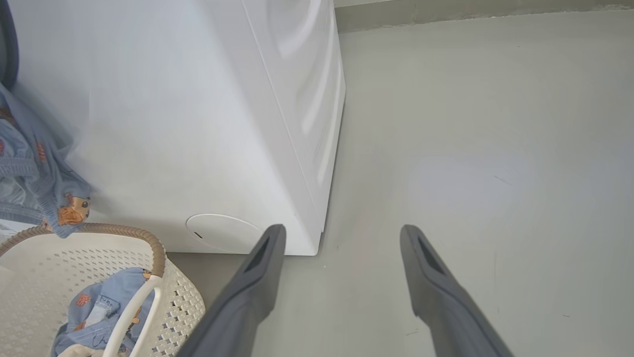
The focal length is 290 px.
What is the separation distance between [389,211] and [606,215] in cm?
30.0

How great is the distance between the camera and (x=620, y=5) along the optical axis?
2.153 feet

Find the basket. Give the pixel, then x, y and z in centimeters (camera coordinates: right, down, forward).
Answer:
(174, 293), at (-16.2, 13.2, 33.2)

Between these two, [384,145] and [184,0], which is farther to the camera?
[384,145]

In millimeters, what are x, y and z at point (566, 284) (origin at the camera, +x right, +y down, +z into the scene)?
(308, 131, 327)

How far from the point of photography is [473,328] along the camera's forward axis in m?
0.059

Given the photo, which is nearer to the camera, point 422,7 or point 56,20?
point 56,20

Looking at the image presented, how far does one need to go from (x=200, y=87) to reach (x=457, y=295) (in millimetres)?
201

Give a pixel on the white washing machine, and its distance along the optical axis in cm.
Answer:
(192, 104), 21.8 cm

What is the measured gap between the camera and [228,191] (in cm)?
30.1

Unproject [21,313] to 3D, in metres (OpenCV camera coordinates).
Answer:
(-0.414, 0.188, 0.396)

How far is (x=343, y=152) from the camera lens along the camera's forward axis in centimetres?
54.6

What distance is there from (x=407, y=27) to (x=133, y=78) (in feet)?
2.597

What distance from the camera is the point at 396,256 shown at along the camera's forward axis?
398 millimetres

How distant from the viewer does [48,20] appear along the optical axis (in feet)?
0.654

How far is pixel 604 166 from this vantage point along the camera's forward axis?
41.0 cm

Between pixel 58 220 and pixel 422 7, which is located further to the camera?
pixel 422 7

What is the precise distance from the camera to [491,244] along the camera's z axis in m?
0.379

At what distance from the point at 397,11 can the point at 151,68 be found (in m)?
0.764
